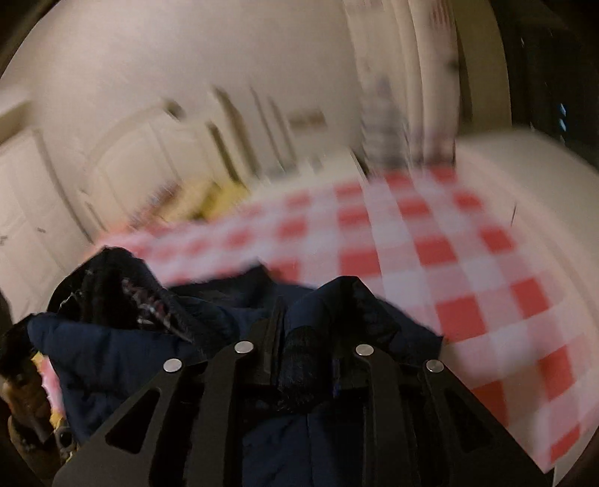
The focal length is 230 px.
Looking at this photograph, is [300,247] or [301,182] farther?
[301,182]

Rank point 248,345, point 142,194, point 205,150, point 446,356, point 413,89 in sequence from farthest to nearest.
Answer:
point 142,194, point 205,150, point 413,89, point 446,356, point 248,345

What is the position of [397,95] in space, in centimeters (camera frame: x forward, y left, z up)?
(58.2, -31.4, 49.9)

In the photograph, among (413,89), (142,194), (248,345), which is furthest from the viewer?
(142,194)

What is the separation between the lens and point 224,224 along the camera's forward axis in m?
0.517

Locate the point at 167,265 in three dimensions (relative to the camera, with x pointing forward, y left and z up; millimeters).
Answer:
(461, 305, -38)

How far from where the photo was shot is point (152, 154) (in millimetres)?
1007

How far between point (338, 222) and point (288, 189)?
53.8 cm

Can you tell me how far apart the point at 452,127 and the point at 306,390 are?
0.514 meters

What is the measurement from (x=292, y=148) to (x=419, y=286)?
3.249 ft

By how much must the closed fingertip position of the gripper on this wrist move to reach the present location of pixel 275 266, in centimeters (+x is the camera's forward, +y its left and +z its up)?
(22.5, 4.0, 0.8)

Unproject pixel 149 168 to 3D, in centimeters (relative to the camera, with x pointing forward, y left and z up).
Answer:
(106.3, 87.5, 45.9)

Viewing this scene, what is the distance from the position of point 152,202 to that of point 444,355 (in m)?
1.171

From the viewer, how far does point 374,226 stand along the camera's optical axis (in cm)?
35.5

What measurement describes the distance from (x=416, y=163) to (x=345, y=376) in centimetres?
51.2

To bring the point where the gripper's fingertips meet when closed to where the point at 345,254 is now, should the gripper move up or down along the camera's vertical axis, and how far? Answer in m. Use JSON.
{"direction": "up", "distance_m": 0.028}

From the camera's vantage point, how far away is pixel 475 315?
7.52 inches

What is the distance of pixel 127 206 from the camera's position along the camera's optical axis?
1.211 m

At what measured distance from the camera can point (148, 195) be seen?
107.1 centimetres

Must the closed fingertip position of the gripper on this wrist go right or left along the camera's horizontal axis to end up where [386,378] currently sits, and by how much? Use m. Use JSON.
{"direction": "right", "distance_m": 0.025}

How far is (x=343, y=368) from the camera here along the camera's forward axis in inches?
2.77

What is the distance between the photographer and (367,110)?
694 millimetres

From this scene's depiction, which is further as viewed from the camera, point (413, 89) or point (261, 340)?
point (413, 89)

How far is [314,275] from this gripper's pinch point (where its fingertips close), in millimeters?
187

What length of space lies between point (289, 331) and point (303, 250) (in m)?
0.275

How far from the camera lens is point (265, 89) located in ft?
2.838
